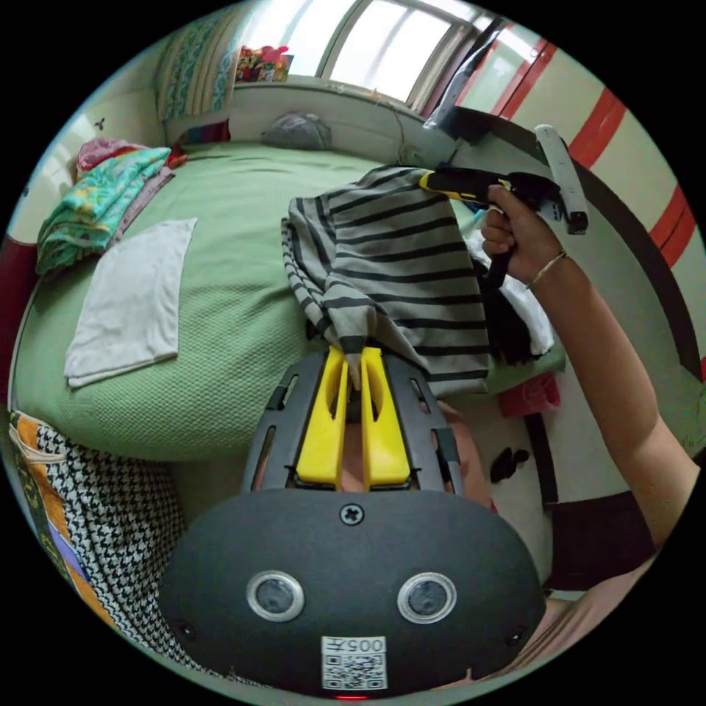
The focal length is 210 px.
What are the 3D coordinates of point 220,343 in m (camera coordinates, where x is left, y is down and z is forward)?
(0.229, -0.023, 0.301)

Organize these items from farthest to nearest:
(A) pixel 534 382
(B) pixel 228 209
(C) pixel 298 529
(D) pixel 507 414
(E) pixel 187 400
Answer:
(D) pixel 507 414 > (A) pixel 534 382 > (B) pixel 228 209 > (E) pixel 187 400 > (C) pixel 298 529

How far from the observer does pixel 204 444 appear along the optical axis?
264 mm

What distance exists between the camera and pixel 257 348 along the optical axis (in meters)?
0.32

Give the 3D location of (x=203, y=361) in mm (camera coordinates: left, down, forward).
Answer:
(251, 8, 282)

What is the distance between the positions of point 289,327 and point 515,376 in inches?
25.73

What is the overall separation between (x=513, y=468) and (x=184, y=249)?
1747 mm

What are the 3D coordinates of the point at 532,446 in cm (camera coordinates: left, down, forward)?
(-130.0, 66.6, 109.3)

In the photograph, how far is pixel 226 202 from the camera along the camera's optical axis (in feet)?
1.46

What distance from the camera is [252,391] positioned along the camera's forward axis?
300mm

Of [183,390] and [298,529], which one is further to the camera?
[183,390]

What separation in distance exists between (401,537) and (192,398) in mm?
347

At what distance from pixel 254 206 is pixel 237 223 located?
4.33 inches

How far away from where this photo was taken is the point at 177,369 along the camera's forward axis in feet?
0.85

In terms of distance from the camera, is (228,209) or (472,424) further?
(472,424)

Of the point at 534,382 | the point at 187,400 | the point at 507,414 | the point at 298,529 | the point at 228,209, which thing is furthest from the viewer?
the point at 507,414

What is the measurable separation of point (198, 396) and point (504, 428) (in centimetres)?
149.4

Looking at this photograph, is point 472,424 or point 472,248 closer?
point 472,248

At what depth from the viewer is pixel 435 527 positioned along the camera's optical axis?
0.04 m

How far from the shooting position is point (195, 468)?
53.7cm

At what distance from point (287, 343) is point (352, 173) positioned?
1042 mm

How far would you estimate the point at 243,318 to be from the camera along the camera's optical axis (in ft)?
1.09

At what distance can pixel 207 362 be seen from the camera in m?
0.28
